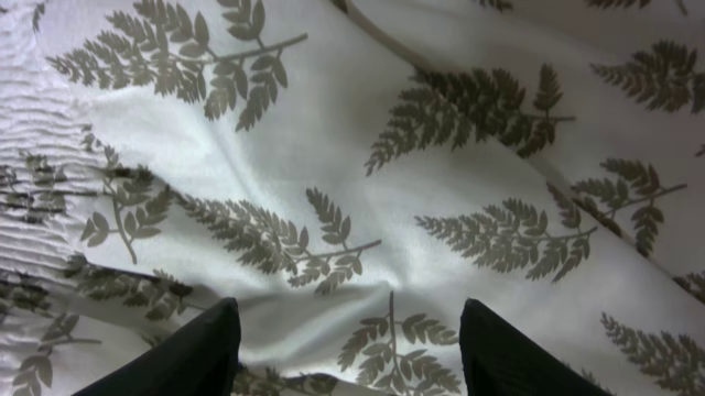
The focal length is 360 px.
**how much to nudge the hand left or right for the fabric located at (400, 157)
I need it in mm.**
23 millimeters to the right

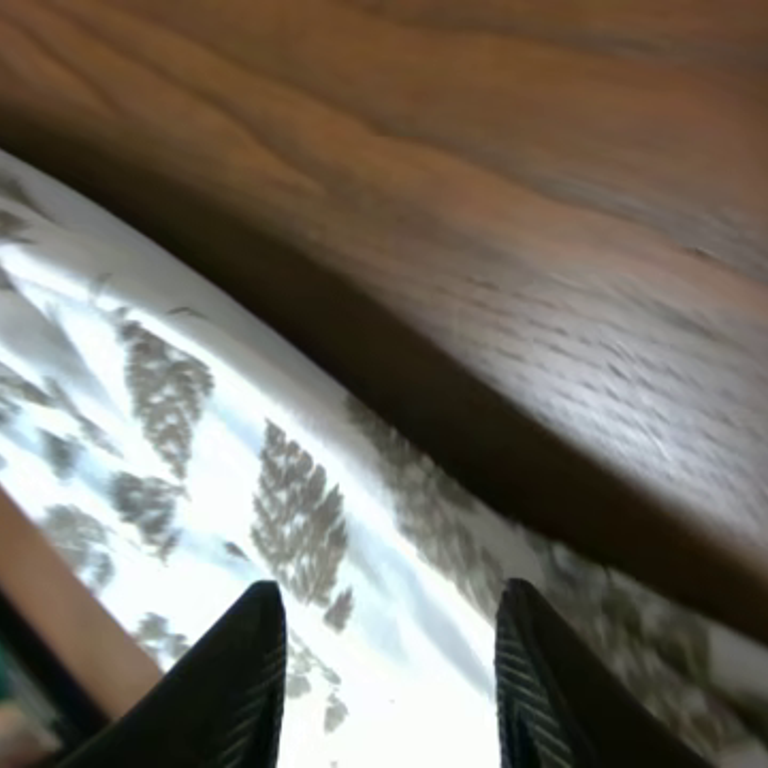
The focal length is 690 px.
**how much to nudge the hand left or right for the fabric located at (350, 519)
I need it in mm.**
11 millimeters to the left

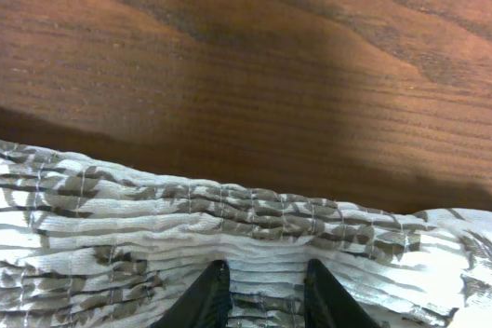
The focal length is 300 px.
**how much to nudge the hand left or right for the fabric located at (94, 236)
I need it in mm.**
46 millimeters to the left

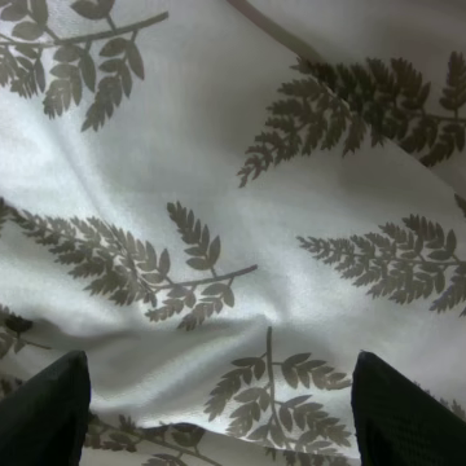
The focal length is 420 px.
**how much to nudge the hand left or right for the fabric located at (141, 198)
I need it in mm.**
29 millimeters to the left

